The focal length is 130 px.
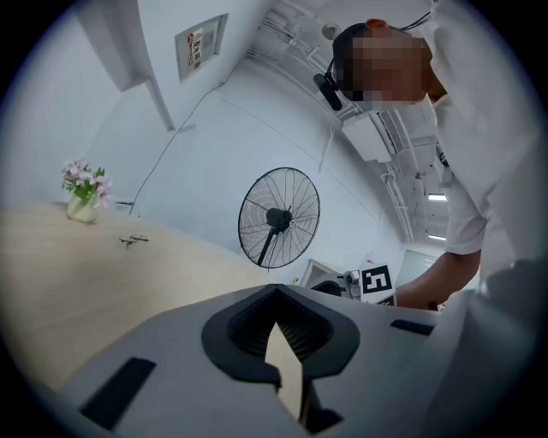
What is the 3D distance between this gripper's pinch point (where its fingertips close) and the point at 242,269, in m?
0.464

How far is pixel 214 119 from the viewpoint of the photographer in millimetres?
1175

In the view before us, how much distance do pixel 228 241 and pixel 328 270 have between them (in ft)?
4.620

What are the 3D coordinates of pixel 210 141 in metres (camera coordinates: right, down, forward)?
(-0.695, -0.847, 1.199)

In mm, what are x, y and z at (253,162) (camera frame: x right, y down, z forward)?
(-249, -675, 1441)

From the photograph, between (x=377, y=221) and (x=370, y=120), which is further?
(x=377, y=221)

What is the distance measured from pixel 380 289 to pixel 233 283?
1.275ft

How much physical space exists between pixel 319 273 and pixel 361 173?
2250mm

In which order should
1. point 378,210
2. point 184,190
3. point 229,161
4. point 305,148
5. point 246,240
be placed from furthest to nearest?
point 378,210 → point 305,148 → point 229,161 → point 184,190 → point 246,240

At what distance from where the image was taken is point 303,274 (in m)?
1.995

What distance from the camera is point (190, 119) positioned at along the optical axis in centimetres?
105.6

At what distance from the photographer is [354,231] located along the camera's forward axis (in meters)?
2.458

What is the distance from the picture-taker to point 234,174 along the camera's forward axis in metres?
1.366

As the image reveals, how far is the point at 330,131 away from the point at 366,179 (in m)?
1.431

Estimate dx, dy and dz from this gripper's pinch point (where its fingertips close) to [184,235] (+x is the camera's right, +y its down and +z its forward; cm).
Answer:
(-47.8, 3.4, 48.7)

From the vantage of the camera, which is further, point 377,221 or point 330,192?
point 377,221

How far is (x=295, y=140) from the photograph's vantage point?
65.08 inches

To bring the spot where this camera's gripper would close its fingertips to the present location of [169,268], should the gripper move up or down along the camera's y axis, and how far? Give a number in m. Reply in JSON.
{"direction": "down", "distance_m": 0.083}

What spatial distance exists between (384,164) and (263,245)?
3.326m

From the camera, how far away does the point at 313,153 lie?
71.22 inches

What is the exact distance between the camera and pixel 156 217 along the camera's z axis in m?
1.033

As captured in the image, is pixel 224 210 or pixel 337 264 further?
pixel 337 264

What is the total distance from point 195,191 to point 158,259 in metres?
1.109

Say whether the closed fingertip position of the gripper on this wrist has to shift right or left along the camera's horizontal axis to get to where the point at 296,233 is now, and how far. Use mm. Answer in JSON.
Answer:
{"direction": "right", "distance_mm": 180}

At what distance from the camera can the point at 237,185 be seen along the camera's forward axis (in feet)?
4.585

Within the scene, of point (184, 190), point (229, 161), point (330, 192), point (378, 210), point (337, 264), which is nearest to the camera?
point (184, 190)

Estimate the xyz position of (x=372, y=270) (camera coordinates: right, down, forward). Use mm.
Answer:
(190, 101, 206)
